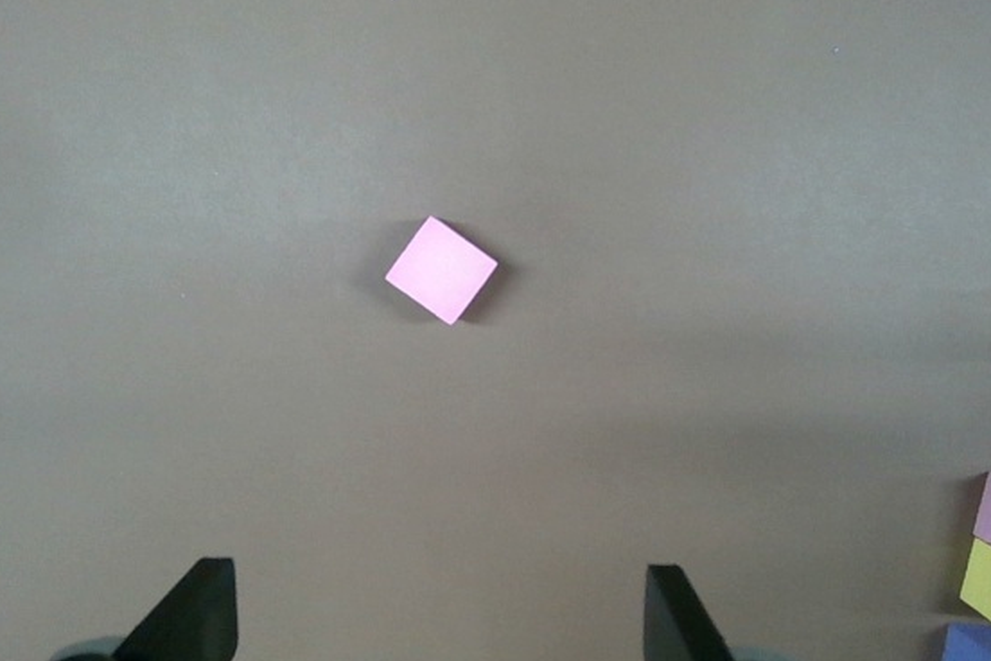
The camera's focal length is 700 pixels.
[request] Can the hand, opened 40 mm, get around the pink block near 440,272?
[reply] No.
